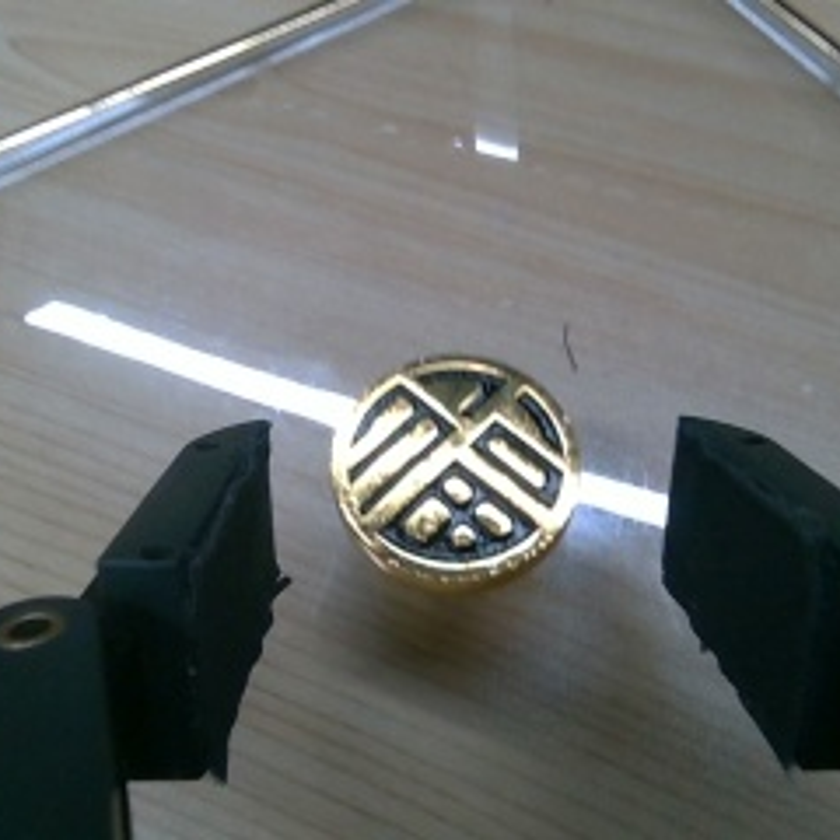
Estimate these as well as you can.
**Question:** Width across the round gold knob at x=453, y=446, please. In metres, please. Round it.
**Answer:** 0.04

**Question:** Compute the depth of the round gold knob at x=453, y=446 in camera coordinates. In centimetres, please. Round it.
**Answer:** 11

